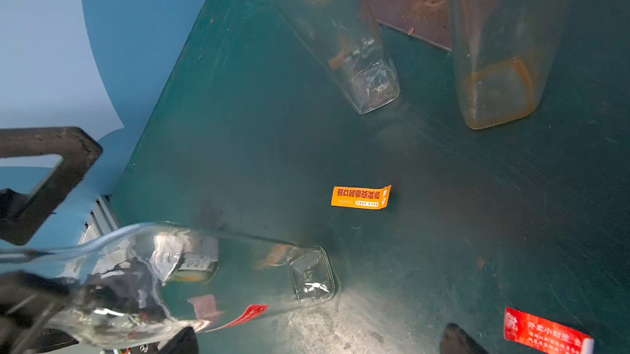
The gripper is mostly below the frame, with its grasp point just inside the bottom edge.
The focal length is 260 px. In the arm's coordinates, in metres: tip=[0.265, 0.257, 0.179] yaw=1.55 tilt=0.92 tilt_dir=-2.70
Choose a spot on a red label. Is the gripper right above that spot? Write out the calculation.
Red label: pixel (246, 315)
Where the gripper would land: (412, 315)
Gap right in the image ~ -0.075 m
Gap up in the image ~ 0.003 m
Image right, in the arm's axes = (cos(yaw), sin(yaw)) = (cos(1.55), sin(1.55)) = (0.021, 1.000)
Image up, in the arm's axes = (-sin(yaw), cos(yaw)) = (-1.000, 0.021)
Move = gap right * image right + gap up * image up = -0.075 * (0.021, 1.000) + 0.003 * (-1.000, 0.021) = (-0.005, -0.075) m
New position = tip + move = (0.265, 0.257) + (-0.005, -0.075) = (0.260, 0.182) m
Distance to move = sqrt((-0.005)**2 + (-0.075)**2) = 0.075 m
Lined up (within 0.02 m)? 0.075 >= 0.02, so no
